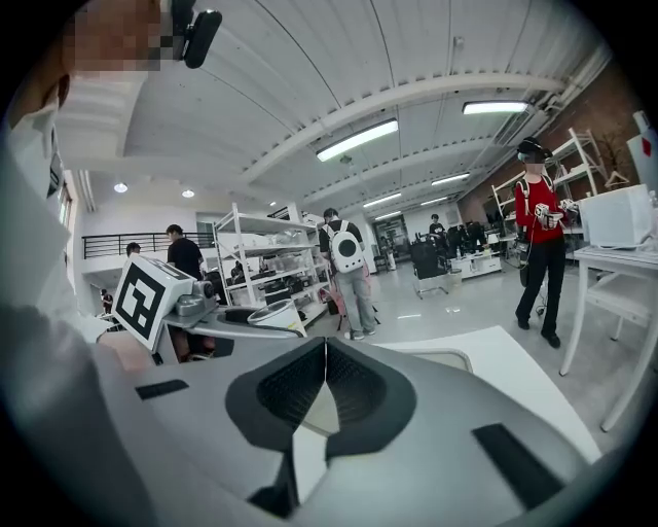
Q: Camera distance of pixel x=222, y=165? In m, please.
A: 2.02
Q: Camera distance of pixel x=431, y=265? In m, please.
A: 2.41
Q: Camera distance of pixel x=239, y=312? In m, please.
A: 0.18
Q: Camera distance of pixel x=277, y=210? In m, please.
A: 6.87
